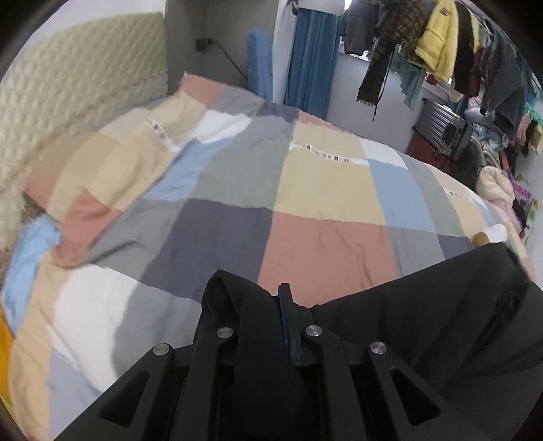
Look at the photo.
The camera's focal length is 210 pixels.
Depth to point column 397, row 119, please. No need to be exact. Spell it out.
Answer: sixty-three inches
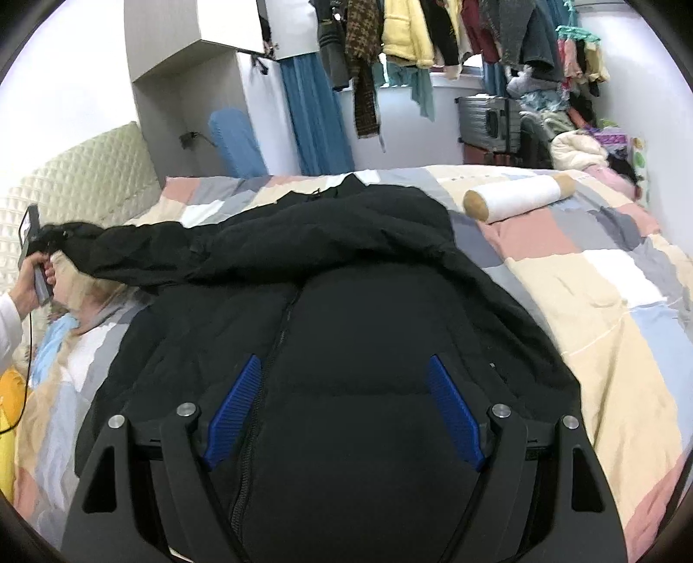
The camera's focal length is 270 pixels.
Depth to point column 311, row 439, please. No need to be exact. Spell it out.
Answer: seven inches
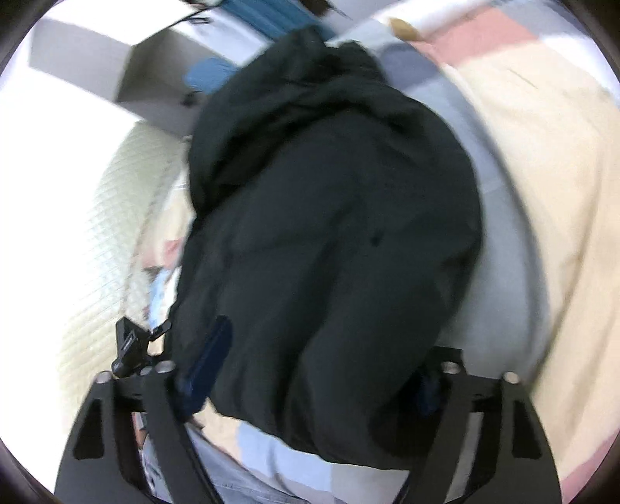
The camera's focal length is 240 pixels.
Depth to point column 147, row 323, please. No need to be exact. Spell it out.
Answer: thirty-three inches
